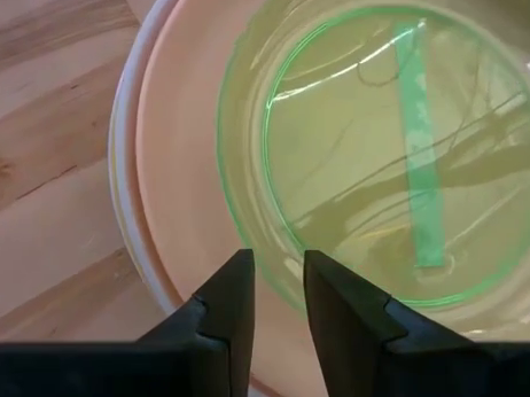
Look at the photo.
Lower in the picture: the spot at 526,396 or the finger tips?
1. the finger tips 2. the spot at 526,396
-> 2
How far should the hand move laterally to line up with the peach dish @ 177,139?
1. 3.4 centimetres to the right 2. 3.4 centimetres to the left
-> 2
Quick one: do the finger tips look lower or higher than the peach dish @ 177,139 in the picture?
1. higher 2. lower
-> 2
